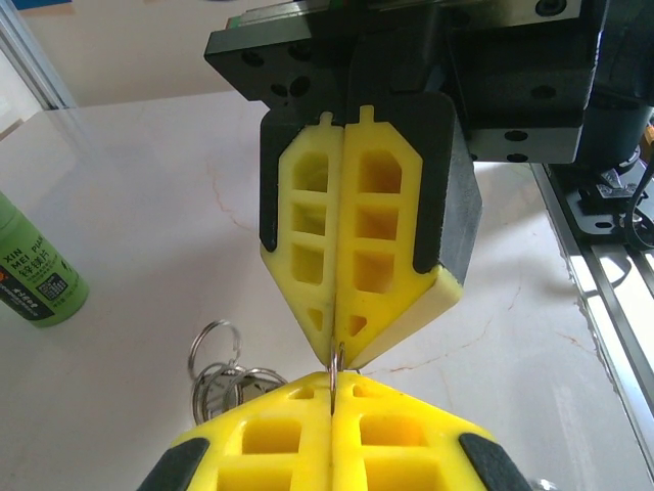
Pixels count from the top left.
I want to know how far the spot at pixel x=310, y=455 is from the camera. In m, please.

0.061 m

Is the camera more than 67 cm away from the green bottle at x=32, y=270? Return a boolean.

false

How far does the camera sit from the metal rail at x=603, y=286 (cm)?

26.6 cm

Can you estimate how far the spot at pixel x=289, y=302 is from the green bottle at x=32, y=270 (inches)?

10.5 in

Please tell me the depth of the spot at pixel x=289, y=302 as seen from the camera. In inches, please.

4.3 in

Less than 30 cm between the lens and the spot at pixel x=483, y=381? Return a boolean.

true

